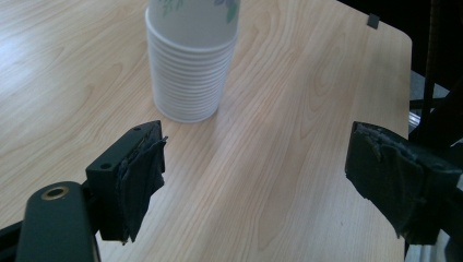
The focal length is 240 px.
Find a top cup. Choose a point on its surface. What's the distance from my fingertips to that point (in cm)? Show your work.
Where the fingertips would meet: at (251, 146), depth ≈ 11.4 cm
Top cup: at (194, 23), depth ≈ 15.4 cm
Ahead = object depth - fingertip depth = 15.4 - 11.4 = 4.0 cm
Right of the fingertips ≈ -3.3 cm
Down from the fingertips ≈ -7.8 cm
Total distance = √(ahead² + right² + down²) = √(4.0² + (-3.3)² + (-7.8)²) = 9.4 cm
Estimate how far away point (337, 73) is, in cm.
34.2
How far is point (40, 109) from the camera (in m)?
0.221
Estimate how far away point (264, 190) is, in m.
0.225
